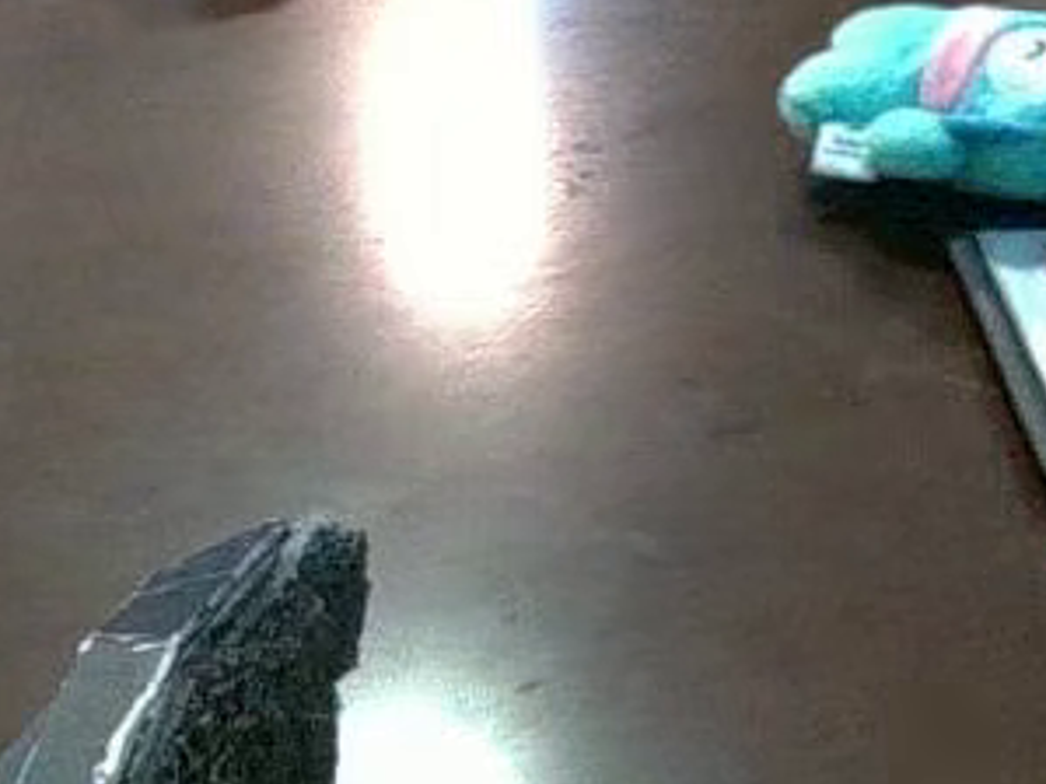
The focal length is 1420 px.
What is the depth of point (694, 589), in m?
0.266
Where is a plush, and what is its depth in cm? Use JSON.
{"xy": [998, 103], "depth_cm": 34.4}
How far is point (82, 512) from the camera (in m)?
0.286
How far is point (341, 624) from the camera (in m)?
0.111
